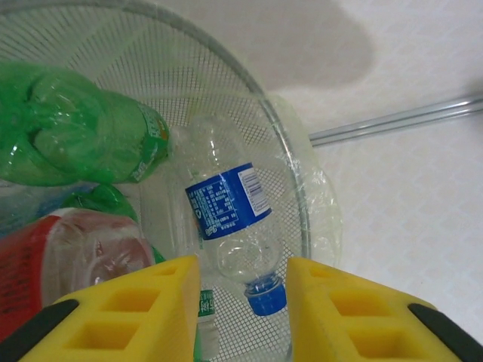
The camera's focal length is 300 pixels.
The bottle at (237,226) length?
about 16.2 cm
